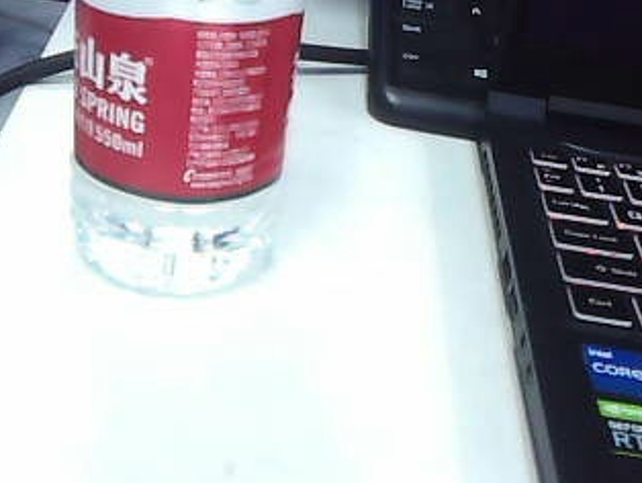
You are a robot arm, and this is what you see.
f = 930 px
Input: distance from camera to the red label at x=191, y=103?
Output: It's roughly 24.1 centimetres from the lens.
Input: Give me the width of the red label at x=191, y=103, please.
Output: My estimate is 5.6 centimetres.
